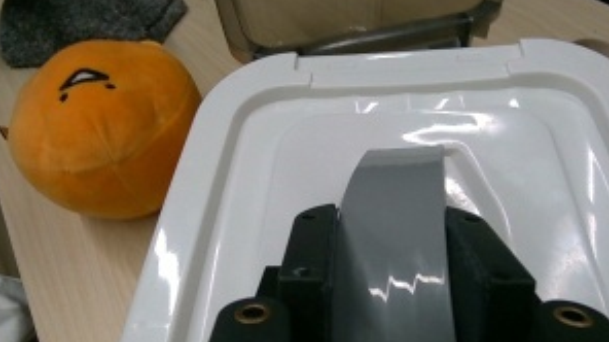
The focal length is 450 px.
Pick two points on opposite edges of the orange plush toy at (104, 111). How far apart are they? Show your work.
Actual size ≈ 11.8 cm
Edge pixels: (69, 206), (130, 42)
Size in pixels = √((130 − 69)² + (206 − 42)²) = 175 px
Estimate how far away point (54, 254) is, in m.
0.321
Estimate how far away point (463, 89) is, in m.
0.180
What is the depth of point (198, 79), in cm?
43.8
